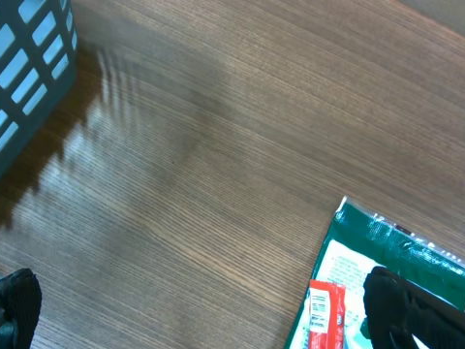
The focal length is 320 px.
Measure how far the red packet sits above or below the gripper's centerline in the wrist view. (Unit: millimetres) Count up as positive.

-144

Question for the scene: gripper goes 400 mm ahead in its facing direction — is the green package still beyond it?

no

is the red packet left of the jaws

no

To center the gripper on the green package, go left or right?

right

